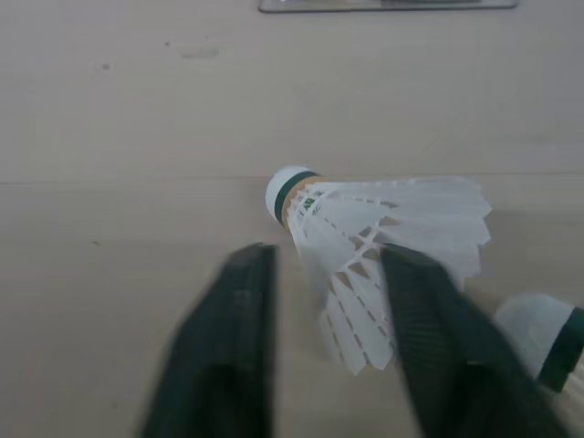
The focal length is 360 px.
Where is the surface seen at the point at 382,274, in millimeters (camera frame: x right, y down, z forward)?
(23, 14, 91)

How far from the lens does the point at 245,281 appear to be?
2.81 inches

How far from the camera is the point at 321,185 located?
0.139 metres

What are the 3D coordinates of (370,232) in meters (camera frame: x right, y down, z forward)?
(0.026, 0.004, 0.120)

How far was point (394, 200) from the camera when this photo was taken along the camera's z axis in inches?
4.86

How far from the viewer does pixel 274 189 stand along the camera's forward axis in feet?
0.526

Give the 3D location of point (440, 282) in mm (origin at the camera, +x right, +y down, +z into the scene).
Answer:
(30, 13, 72)

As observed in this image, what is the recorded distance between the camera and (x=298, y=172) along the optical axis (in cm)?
16.5

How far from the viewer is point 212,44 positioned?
0.277 m

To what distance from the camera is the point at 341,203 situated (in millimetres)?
127

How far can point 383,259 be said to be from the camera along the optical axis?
0.092m

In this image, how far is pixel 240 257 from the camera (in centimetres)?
8.0
